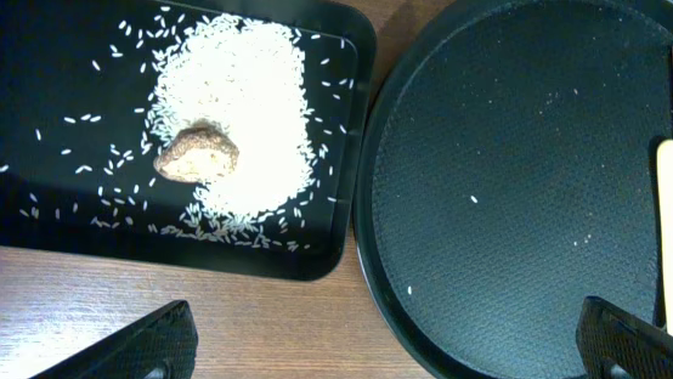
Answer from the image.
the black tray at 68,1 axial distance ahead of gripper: 226 mm
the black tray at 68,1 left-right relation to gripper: left
